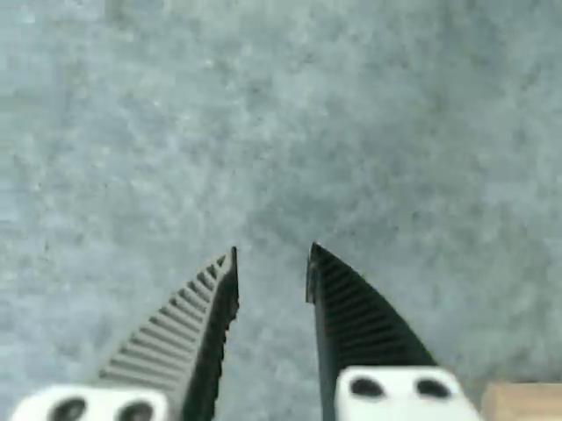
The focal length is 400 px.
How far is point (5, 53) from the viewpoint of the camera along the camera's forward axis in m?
0.14

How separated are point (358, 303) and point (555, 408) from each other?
5.27 inches

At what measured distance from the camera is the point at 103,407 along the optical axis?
68mm

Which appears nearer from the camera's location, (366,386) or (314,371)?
(366,386)

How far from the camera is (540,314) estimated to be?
6.59 inches

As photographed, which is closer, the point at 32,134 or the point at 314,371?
the point at 32,134

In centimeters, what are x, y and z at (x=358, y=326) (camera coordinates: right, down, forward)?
(1.8, 2.6, 9.3)

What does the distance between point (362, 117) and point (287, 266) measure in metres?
0.06

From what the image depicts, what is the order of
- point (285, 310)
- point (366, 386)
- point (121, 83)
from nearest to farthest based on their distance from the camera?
point (366, 386) < point (121, 83) < point (285, 310)

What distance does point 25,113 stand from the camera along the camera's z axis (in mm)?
141

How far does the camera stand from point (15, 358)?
16.0 cm

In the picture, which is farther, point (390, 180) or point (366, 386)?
point (390, 180)

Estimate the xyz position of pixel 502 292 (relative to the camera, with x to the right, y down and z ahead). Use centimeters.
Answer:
(9.2, 3.3, 16.5)

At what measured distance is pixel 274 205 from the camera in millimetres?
152

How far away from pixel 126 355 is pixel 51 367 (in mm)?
103

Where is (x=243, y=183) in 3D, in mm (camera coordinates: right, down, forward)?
(-14, -11, 150)

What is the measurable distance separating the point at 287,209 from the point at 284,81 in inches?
1.86

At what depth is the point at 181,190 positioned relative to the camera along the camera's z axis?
149mm

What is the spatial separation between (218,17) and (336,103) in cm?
5.1

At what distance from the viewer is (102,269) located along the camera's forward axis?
0.15m

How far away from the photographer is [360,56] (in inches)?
5.69

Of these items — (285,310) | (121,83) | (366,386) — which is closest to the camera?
(366,386)

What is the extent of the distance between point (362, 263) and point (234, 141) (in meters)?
0.07
